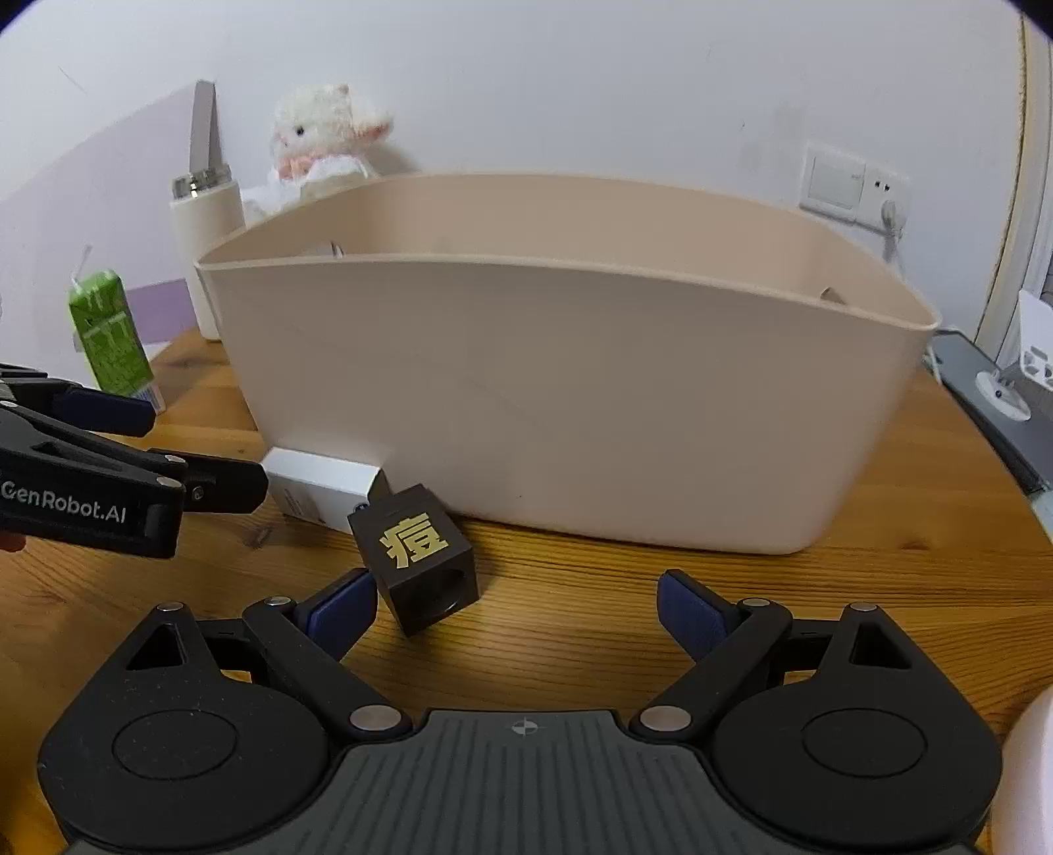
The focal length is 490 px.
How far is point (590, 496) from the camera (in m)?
0.179
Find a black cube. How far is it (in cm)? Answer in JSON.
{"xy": [418, 556], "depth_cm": 16.2}
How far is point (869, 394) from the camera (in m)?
0.126
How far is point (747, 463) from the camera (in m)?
0.154
